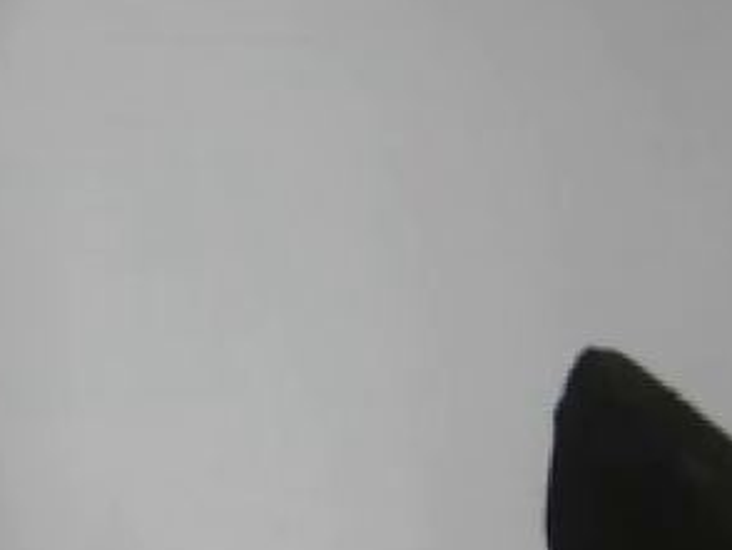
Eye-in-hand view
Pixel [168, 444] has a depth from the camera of 34 cm.
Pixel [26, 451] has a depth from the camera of 34 cm.
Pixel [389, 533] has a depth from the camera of 33 cm.
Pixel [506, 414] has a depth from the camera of 35 cm.
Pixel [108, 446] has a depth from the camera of 34 cm.
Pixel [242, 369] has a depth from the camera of 36 cm.
